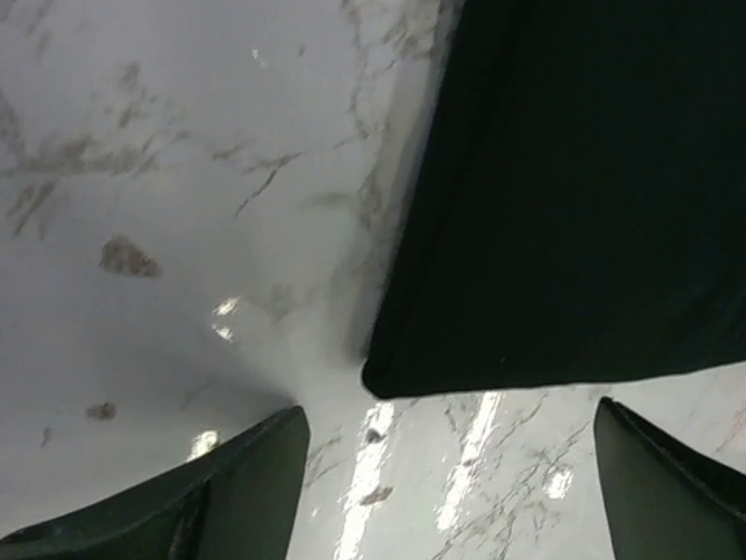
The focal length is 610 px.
The side of the gripper that the black cloth at (669, 154) is on is the right.
